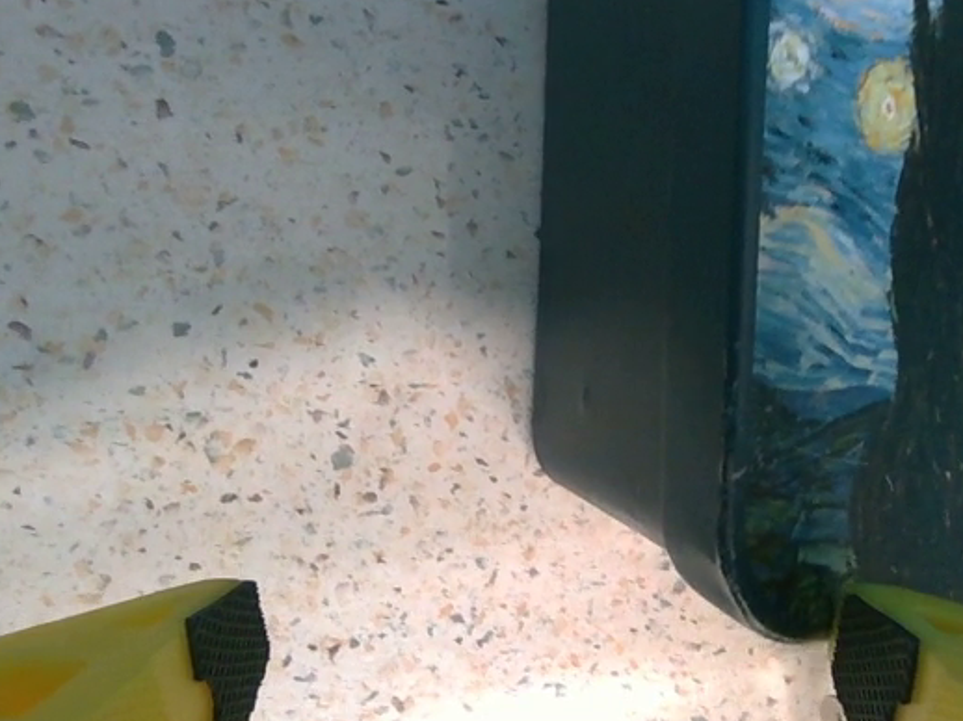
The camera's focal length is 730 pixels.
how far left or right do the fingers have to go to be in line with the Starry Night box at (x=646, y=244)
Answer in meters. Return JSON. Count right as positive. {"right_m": 0.015}
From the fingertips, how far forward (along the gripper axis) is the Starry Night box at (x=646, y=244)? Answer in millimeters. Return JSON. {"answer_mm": 38}
